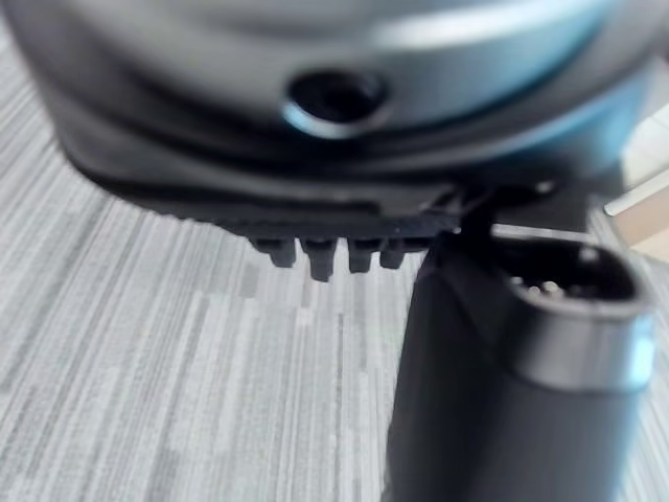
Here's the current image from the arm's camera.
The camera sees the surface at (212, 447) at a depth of 18.5 inches.
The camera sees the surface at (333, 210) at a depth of 2.2 inches.
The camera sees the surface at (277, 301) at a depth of 23.7 inches.
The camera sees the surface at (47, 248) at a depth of 19.1 inches.
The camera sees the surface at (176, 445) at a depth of 17.9 inches.
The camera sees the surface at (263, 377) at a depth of 21.2 inches.
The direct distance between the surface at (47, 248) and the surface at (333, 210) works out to 25.0 inches.
